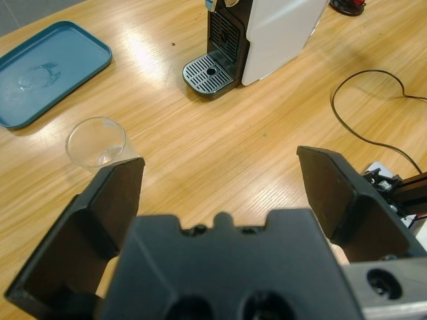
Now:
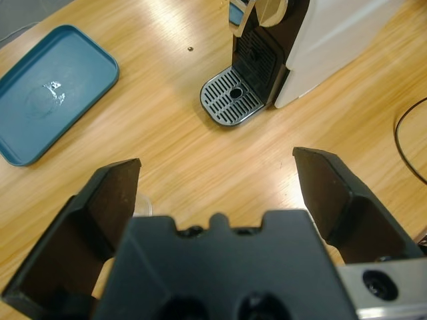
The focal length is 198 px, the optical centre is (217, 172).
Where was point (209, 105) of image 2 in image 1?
[190, 79]
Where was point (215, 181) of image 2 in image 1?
[197, 139]
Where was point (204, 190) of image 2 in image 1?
[188, 146]
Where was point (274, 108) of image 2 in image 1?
[242, 85]
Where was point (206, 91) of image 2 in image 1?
[187, 69]
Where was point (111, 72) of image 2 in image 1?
[104, 56]
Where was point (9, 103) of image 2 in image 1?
[4, 79]
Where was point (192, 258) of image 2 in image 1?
on the gripper
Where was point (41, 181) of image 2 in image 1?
[31, 141]
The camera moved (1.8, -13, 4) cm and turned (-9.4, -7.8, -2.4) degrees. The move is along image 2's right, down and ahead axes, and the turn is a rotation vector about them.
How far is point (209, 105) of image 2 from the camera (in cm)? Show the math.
In image 1: (190, 79)
Lens distortion: small
Corrected for the turn = (190, 79) rotated by (9.4, 7.8, 2.4) degrees = (221, 36)
Disparity in y = 36 - 105 = -69 px
Pixels from centre = 36 - 172 = -136 px
Depth = (focal length * move down - pixels from centre * move ahead) / disparity = (198 * (-13) - (-136) * 4) / (-69) = (-2574 - (-544)) / (-69) = -2030 / (-69) = 29.4 cm
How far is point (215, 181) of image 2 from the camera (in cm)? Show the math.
In image 1: (197, 139)
Lens distortion: small
Corrected for the turn = (197, 139) rotated by (9.4, 7.8, 2.4) degrees = (226, 104)
Disparity in y = 104 - 181 = -77 px
Pixels from centre = 104 - 172 = -68 px
Depth = (focal length * move down - pixels from centre * move ahead) / disparity = (198 * (-13) - (-68) * 4) / (-77) = (-2574 - (-272)) / (-77) = -2302 / (-77) = 29.9 cm
